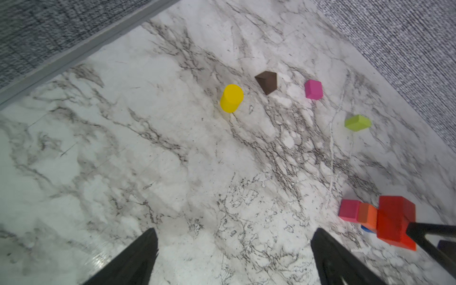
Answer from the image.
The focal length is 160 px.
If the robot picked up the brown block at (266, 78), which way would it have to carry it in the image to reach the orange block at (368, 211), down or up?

down

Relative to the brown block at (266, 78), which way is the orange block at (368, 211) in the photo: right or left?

right

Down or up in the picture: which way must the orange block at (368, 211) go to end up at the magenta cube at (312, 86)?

up

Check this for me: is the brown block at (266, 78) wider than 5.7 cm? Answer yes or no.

no

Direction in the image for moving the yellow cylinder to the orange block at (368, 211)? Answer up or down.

down

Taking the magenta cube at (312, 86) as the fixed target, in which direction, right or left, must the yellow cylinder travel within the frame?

right

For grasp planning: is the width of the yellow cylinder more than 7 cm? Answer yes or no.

no

